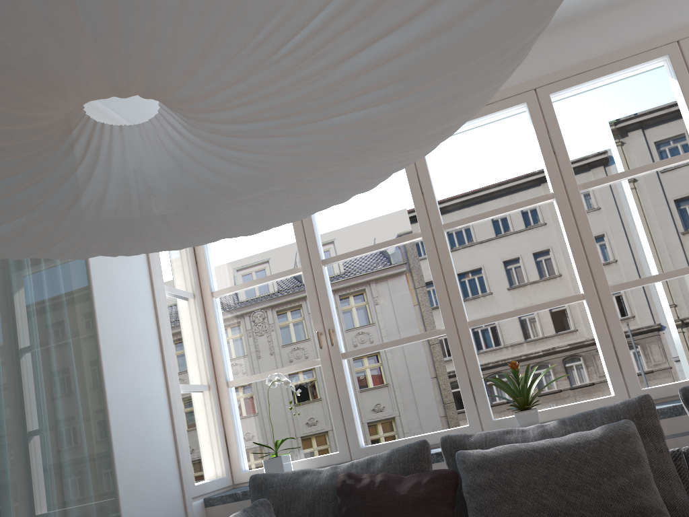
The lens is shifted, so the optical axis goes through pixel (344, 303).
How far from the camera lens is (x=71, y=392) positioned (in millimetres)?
2278

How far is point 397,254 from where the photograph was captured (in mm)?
60562

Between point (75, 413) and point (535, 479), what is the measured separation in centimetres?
171

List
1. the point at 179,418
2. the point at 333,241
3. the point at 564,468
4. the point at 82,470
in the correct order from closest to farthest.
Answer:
the point at 564,468 → the point at 82,470 → the point at 179,418 → the point at 333,241

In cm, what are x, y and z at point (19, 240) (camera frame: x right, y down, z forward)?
(-60, -11, 109)

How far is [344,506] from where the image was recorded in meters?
2.30

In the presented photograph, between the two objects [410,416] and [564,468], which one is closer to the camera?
[564,468]

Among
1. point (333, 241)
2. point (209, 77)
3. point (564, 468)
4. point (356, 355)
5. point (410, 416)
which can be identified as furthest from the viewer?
point (333, 241)

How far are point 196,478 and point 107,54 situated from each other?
2456 inches

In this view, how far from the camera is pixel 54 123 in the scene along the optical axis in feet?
2.70

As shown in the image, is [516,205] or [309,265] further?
[309,265]

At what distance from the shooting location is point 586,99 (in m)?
24.7

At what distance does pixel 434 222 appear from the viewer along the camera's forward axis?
123 inches

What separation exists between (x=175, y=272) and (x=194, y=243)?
37422mm

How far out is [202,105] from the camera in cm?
81

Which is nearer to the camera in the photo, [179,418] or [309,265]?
[179,418]

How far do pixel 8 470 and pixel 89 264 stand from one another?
3.17 feet

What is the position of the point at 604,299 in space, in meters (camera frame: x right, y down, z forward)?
(1.24, -0.02, 2.84)

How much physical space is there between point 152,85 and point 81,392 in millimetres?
1875

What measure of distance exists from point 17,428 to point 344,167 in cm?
158

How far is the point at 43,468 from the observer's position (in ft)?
6.74

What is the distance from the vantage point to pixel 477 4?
2.52 ft

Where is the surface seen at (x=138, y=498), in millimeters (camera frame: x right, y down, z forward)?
(-860, 817, 2490)
